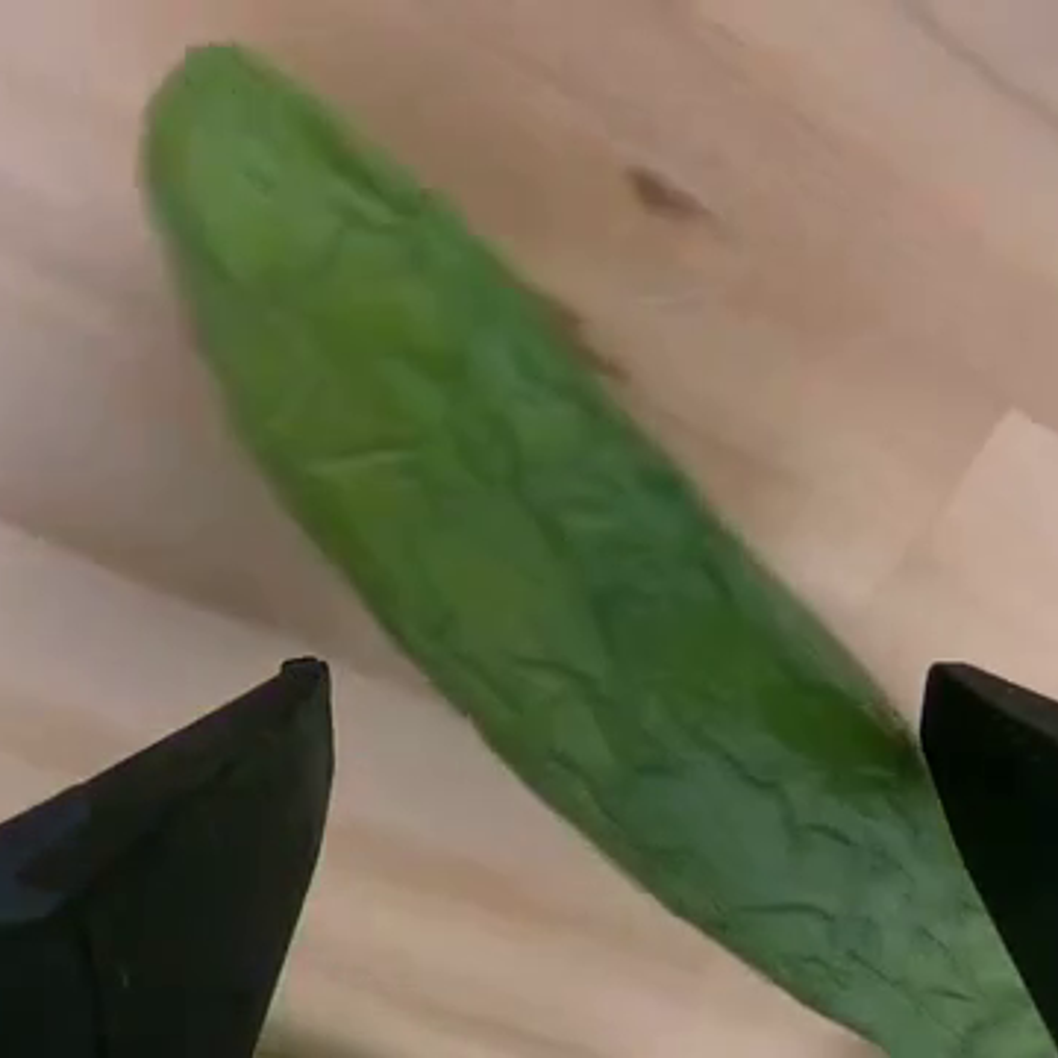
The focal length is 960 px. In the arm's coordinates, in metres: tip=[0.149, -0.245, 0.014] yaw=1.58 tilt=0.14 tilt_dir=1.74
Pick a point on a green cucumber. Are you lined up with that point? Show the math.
Green cucumber: at (536, 648)
Where the gripper would land: (649, 700)
Offset right in the picture ≈ -0.014 m
Offset up in the picture ≈ 0.012 m
Picture right, in the arm's axes = (cos(yaw), sin(yaw)) = (cos(1.58), sin(1.58)) = (-0.009, 1.000)
Picture up, in the arm's axes = (-sin(yaw), cos(yaw)) = (-1.000, -0.009)
Move = offset right × picture right + offset up × picture up = -0.014 × (-0.009, 1.000) + 0.012 × (-1.000, -0.009) = (-0.012, -0.014) m
New position = tip + move = (0.149, -0.245) + (-0.012, -0.014) = (0.137, -0.259) m
Distance to move = √((-0.012)² + (-0.014)²) = 0.018 m
Lined up (within 0.02 m)? 0.018 < 0.02, so yes
